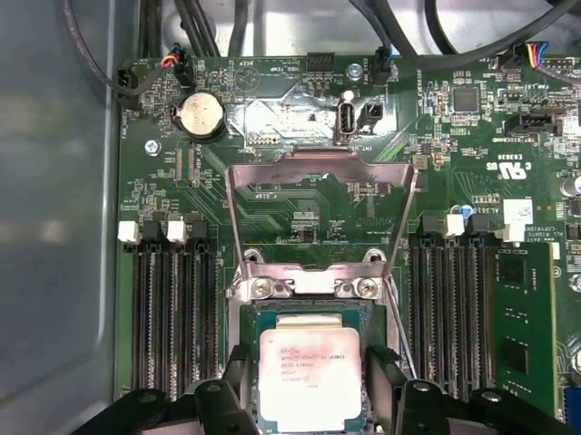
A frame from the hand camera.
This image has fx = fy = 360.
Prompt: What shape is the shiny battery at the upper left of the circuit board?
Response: It is round and flat, like a coin.

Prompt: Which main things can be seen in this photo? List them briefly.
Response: Motherboard, processor, memory slots, memory module, coin battery, cables, metal frame, gripper

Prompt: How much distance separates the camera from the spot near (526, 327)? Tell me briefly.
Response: Close to 137 mm.

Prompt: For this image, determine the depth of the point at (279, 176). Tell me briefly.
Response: It's 166 mm away.

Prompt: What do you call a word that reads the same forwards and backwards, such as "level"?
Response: Such a word is called a palindrome.

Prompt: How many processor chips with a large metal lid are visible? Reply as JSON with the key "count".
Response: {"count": 1}

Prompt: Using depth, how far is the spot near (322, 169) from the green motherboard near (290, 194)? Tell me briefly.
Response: I get 19 mm.

